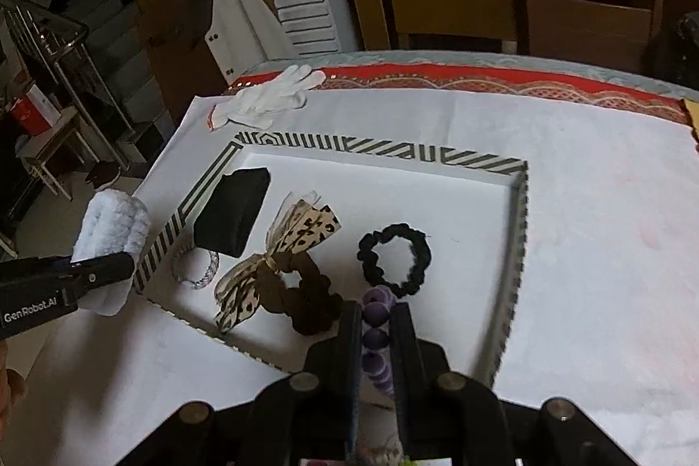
Were the black scrunchie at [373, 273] swapped with the white glove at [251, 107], would the black scrunchie move toward the right side of the frame?
no
Reading the picture downward from its upper edge, which comes last, the white glove or the black scrunchie?
the black scrunchie
If the arm must approach the black scrunchie from the side without crossing over the white glove in the image, should it come from the right or left?
right
Suppose the wrist-camera picture is spun 180 degrees. Of the black scrunchie or the white glove, which ends up closer to the image's top?
the black scrunchie
